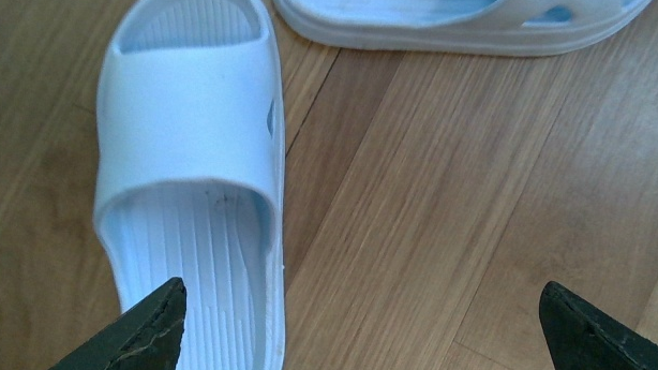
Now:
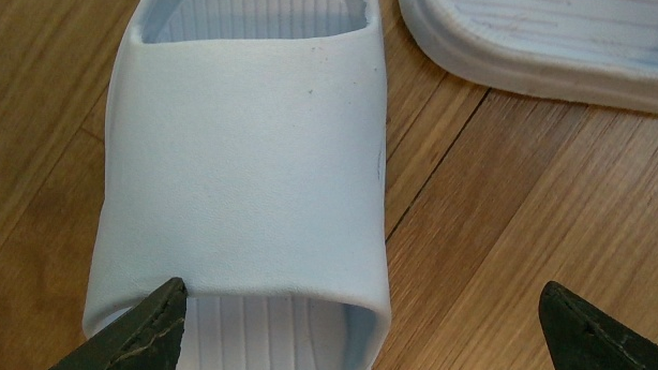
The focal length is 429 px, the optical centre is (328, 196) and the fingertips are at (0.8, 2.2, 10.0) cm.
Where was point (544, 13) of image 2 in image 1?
out of view
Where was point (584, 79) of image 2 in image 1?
[390, 33]
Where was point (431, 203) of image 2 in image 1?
[313, 125]
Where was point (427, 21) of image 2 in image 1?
[289, 9]
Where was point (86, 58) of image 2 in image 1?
[72, 57]
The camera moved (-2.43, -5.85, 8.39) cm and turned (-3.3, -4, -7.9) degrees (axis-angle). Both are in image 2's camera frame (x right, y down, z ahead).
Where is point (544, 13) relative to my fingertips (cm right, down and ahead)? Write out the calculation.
In image 1: out of view, so can't triangulate
Estimated depth ≈ 14.8 cm
Right of the camera ≈ 7.6 cm
Down from the camera ≈ -6.4 cm
Offset = (right, down, depth) - fingertips = (7.6, -6.4, 14.8) - (0.8, 2.2, 10.0) = (6.8, -8.6, 4.8) cm
Between the fingers? no
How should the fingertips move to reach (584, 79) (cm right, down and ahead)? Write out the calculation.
In image 1: (390, 33)
Lens distortion: small
Corrected for the turn = (390, 33) rotated by (3.3, 4, 7.9) degrees = (447, 14)
Disparity in x = 447 - 584 = -137 px
Pixels from centre = 447 - 328 = 119 px
Depth = (focal length * move right - pixels from centre * move ahead) / disparity = (429 * (-2.43) - 119 * 8.39) / (-137) = (-1042.47 - 998.41) / (-137) = -2040.88 / (-137) = 14.9 cm
Right of the camera = (x - centre x) * depth / focal length = (584 - 328) * 14.9 / 429 = 8.9 cm
Down from the camera = (y - centre y) * depth / focal length = (79 - 196) * 14.9 / 429 = -4.1 cm
Offset = (right, down, depth) - fingertips = (8.9, -4.1, 14.9) - (0.8, 2.2, 10.0) = (8.1, -6.3, 4.9) cm
Between the fingers? no
